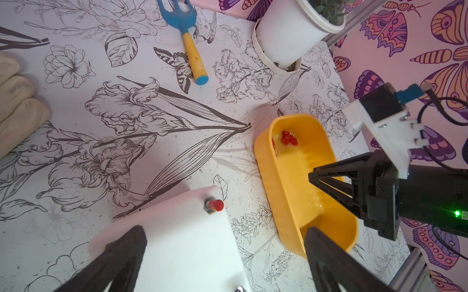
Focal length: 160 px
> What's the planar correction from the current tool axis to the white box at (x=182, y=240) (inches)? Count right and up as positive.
[-1.5, -1.7]
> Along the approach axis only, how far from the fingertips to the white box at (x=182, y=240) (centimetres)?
2.7
